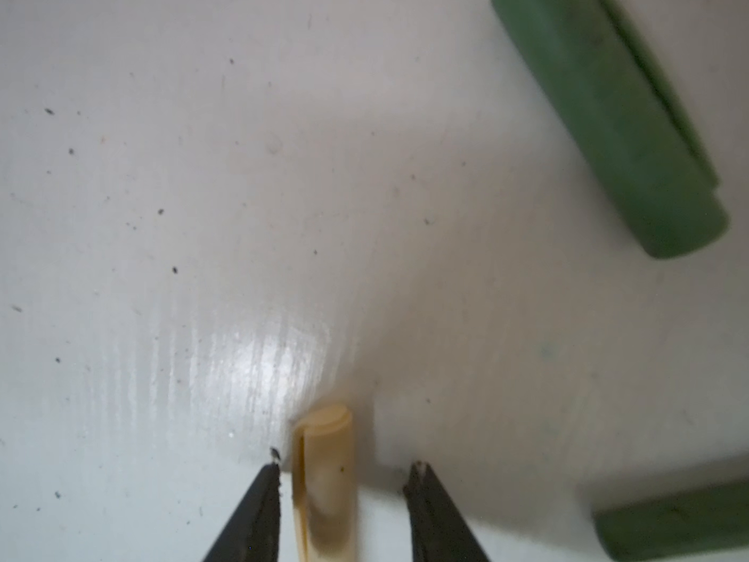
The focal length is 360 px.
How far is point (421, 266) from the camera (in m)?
0.09
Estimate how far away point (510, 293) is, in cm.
8.3
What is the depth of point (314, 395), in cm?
9.8
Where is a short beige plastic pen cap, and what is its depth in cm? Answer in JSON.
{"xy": [327, 485], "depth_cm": 9.0}
